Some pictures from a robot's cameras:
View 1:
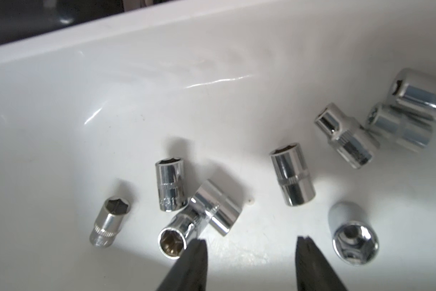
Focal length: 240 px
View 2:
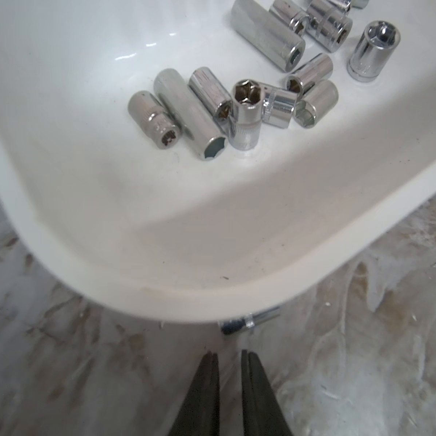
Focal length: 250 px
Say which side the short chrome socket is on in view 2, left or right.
left
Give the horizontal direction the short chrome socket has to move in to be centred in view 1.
left
